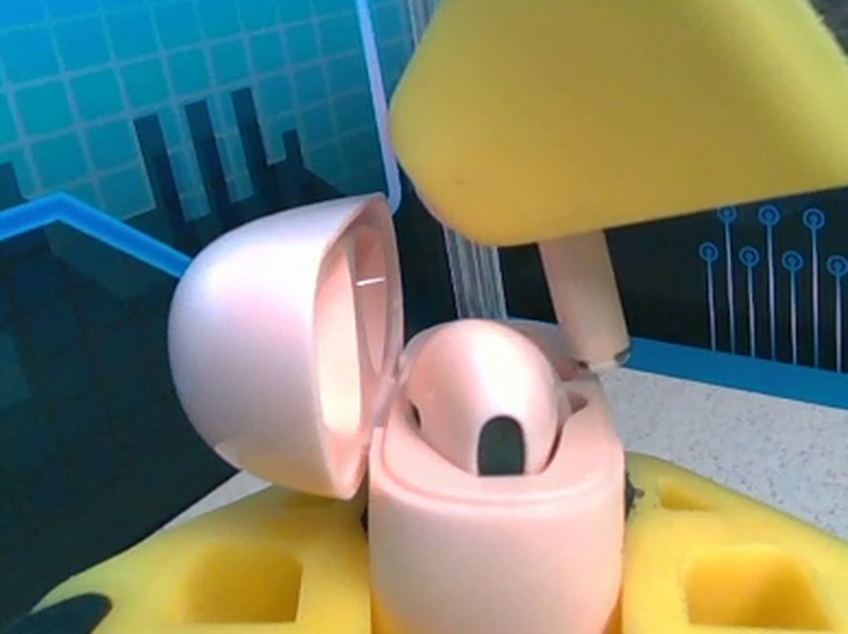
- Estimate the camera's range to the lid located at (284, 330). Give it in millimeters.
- 59mm.
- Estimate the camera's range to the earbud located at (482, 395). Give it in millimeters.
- 60mm.
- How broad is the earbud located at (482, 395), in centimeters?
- 1.2cm.
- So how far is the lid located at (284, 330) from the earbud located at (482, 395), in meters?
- 0.015m.
